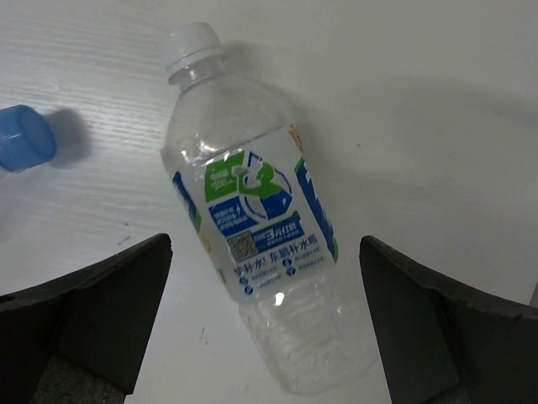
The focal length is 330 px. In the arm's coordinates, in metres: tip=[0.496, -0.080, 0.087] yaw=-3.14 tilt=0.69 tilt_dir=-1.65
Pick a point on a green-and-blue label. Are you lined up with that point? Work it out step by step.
Green-and-blue label: pixel (252, 220)
Spot straight below the gripper: (263, 241)
Offset right in the image ≈ -0.005 m
Offset up in the image ≈ 0.010 m
Image right, in the arm's axes = (cos(yaw), sin(yaw)) = (cos(-3.14), sin(-3.14)) = (-1.000, -0.002)
Image up, in the arm's axes = (-sin(yaw), cos(yaw)) = (0.002, -1.000)
Move = offset right × image right + offset up × image up = -0.005 × (-1.000, -0.002) + 0.010 × (0.002, -1.000) = (0.005, -0.010) m
Goal = tip + move = (0.496, -0.080) + (0.005, -0.010) = (0.501, -0.090) m
Length of the move = √(0.005² + (-0.010)²) = 0.011 m
Lined up (within 0.02 m)? 0.011 < 0.02, so yes
